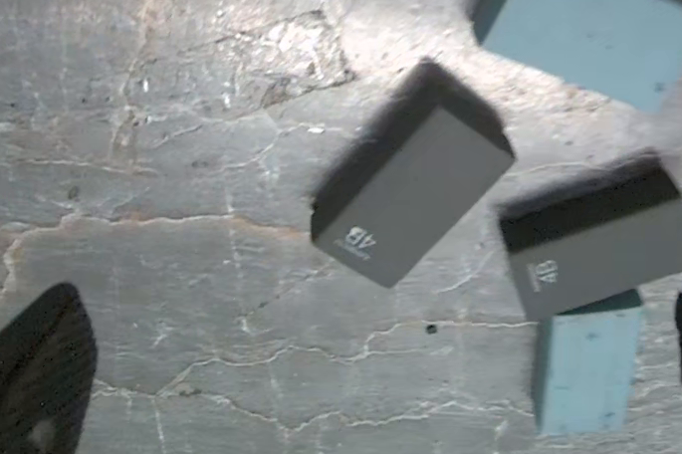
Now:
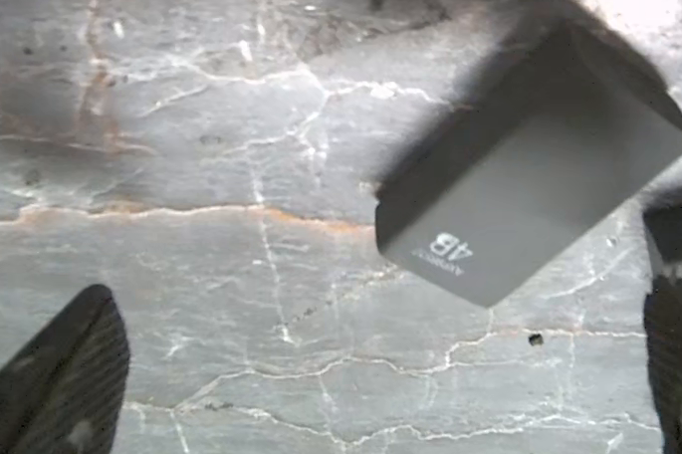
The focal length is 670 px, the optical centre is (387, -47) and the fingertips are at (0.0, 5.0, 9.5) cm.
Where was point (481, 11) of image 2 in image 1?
[378, 75]
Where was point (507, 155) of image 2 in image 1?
[395, 169]
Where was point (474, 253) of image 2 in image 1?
[376, 242]
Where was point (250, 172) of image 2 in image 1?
[225, 189]
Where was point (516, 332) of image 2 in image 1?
[416, 322]
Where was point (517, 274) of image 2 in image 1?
[407, 261]
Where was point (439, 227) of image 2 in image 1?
[352, 222]
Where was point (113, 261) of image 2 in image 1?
[122, 260]
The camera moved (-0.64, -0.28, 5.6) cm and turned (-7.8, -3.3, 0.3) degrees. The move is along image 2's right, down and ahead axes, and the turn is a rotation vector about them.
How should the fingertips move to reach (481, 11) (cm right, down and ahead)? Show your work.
Match in image 1: (378, 75)
Lens distortion: small
Corrected for the turn = (378, 75) rotated by (7.8, 3.3, -0.3) degrees = (417, -18)
Disparity in x = 417 - 481 = -64 px
Pixels from centre = 417 - 387 = 30 px
Depth = (focal length * move right - pixels from centre * move ahead) / disparity = (670 * (-0.64) - 30 * 5.6) / (-64) = (-428.8 - 168) / (-64) = -596.8 / (-64) = 9.3 cm
Right of the camera = (x - centre x) * depth / focal length = (481 - 387) * 9.3 / 670 = 1.3 cm
Down from the camera = (y - centre y) * depth / focal length = (11 - (-47)) * 9.3 / 670 = 0.8 cm
Offset = (right, down, depth) - fingertips = (1.3, 0.8, 9.3) - (0.0, 5.0, 9.5) = (1.3, -4.2, -0.2) cm
Would closing now pinch that exact spot? no
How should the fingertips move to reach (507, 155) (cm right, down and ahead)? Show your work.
Match in image 1: (395, 169)
Lens distortion: small, but non-square pixels can throw off triangulation
Estimated depth: about 9.3 cm
Right of the camera: about 1.7 cm
Down from the camera: about 2.6 cm
Offset = (right, down, depth) - fingertips = (1.7, 2.6, 9.3) - (0.0, 5.0, 9.5) = (1.7, -2.4, -0.2) cm
Would closing now pinch that exact spot? no
